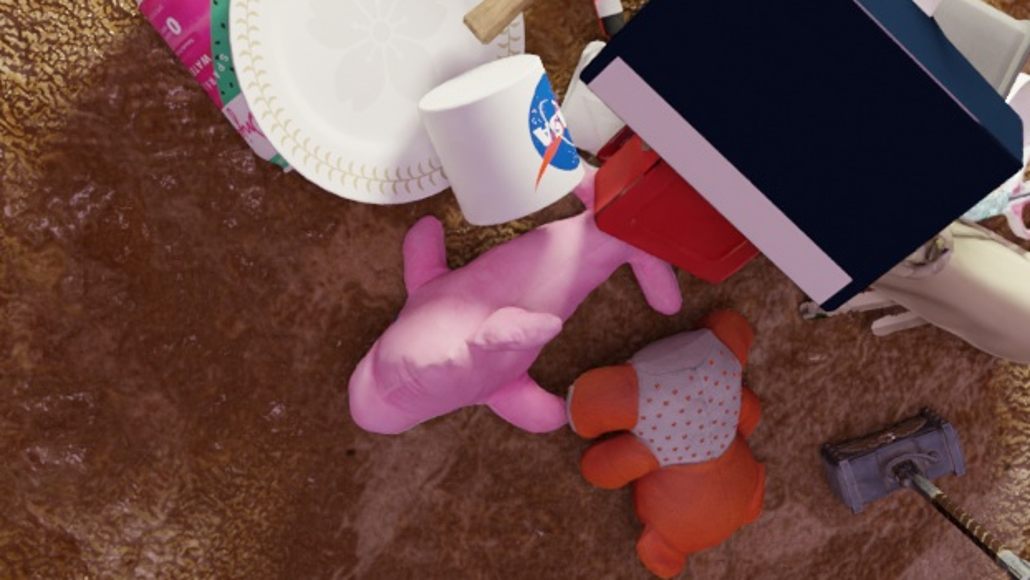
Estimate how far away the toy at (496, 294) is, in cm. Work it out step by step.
Endpoints: (350, 412), (677, 277)
Real size ≈ 25.5 cm
Size in the image = sqrt((677 - 350)^2 + (412 - 277)^2) = 354 px
Focal length ≈ 1520 px
Distance from the camera = focal length * real size / size in the image = 1520 * 25.5 / 354 = 109.5 cm
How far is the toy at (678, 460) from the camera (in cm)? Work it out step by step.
Endpoints: (639, 350), (727, 539)
Real size ≈ 15.5 cm
Size in the image = sqrt((727 - 639)^2 + (539 - 350)^2) = 208 px
Distance from the camera = focal length * real size / size in the image = 1520 * 15.5 / 208 = 113.3 cm
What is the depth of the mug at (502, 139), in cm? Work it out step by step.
Endpoints: (472, 70), (535, 213)
Real size ≈ 11.2 cm
Size in the image = sqrt((535 - 472)^2 + (213 - 70)^2) = 156 px
Distance from the camera = focal length * real size / size in the image = 1520 * 11.2 / 156 = 109.1 cm
